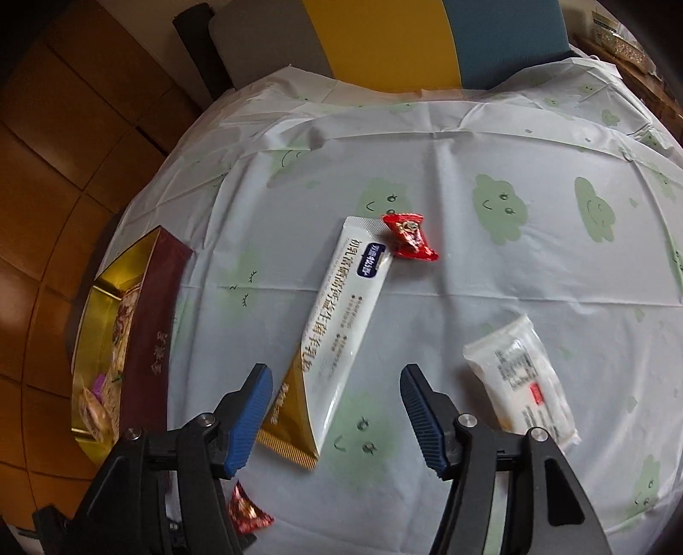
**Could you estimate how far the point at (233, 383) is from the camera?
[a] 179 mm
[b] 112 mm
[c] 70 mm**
a

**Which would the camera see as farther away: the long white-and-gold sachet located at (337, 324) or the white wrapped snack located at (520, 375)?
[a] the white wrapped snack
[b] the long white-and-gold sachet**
b

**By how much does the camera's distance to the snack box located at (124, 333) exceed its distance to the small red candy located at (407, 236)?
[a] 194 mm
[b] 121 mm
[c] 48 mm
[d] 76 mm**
d

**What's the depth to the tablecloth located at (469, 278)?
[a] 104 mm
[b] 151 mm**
b

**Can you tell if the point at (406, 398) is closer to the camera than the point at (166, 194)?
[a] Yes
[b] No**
a

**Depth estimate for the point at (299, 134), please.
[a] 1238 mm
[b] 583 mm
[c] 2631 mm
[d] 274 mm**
d

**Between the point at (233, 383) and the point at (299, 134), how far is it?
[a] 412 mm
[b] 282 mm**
b

